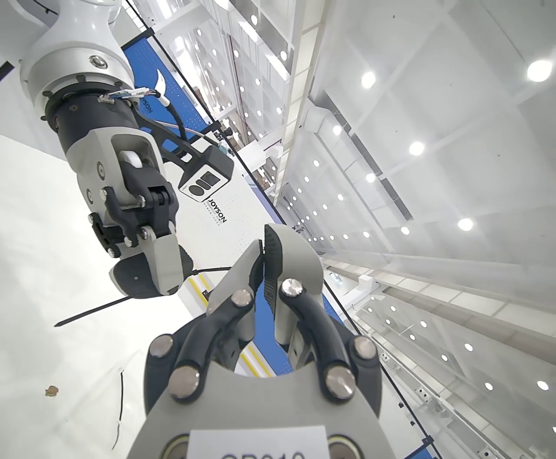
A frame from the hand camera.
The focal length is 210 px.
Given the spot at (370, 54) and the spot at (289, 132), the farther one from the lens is the spot at (289, 132).
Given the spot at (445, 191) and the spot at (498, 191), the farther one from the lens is the spot at (445, 191).
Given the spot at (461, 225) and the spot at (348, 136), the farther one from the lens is the spot at (348, 136).
